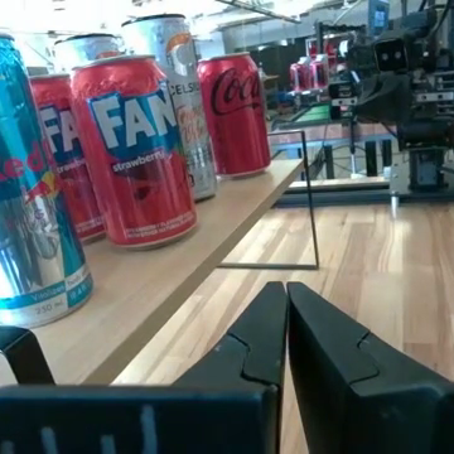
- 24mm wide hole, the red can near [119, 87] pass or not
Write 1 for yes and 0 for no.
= 0
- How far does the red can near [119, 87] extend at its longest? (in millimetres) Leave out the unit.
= 115
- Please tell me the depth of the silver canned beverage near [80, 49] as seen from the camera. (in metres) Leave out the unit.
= 0.339
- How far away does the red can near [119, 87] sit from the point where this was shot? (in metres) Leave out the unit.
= 0.236
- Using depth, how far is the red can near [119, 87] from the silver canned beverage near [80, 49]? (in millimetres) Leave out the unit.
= 141
